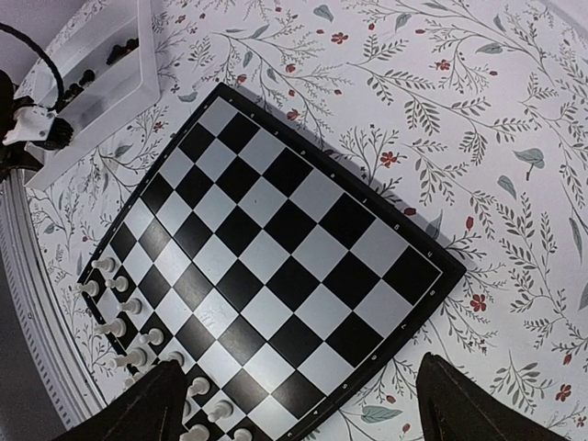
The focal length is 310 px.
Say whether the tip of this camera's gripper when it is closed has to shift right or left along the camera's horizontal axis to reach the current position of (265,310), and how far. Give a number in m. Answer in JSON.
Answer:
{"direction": "left", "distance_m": 0.024}

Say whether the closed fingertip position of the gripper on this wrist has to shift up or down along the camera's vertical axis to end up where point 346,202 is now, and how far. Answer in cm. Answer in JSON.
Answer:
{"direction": "up", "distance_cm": 6.4}

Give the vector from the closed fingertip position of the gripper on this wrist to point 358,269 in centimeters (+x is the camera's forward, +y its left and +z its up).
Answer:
(13.1, -4.5, 1.5)

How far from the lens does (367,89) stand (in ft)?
0.868

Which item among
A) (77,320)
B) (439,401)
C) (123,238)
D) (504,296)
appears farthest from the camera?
(77,320)

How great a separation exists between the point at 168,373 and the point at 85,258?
321mm

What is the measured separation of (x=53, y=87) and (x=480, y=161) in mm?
601

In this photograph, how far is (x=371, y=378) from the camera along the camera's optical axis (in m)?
0.208

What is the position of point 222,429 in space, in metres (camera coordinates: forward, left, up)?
(0.227, 0.064, -0.185)

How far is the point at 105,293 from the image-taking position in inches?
11.18

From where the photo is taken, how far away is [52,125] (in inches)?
11.22

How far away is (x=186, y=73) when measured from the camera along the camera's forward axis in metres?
0.328

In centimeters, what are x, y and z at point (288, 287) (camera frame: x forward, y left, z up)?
(23.5, 0.5, -5.2)

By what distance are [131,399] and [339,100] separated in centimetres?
26.9

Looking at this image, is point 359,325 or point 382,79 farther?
point 382,79

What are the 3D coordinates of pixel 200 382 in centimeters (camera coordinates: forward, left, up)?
(23.3, 8.1, -14.0)

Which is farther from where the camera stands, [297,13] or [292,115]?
[297,13]

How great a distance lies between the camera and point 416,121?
0.248 meters

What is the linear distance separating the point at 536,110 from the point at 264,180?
26.0 cm

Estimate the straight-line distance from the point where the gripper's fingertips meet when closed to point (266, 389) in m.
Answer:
0.158

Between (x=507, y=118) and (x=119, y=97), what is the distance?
1.472 feet

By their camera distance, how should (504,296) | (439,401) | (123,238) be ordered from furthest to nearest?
(123,238)
(504,296)
(439,401)

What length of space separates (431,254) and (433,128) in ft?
0.358

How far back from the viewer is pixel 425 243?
214 millimetres

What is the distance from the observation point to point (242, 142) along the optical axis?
26.9cm

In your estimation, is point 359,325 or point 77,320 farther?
point 77,320

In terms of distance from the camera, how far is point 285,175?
25.2cm
